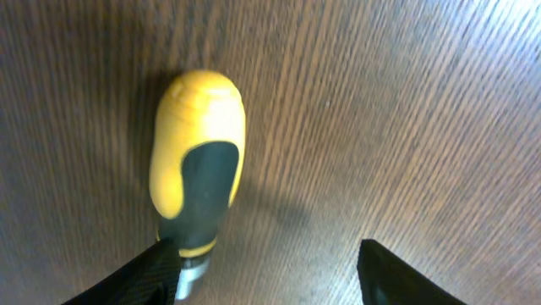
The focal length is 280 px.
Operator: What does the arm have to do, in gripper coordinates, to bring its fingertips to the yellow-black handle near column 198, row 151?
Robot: 0.8 in to the left, 1.4 in up, 0.2 in forward
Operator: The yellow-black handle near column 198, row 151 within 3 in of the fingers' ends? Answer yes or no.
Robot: yes
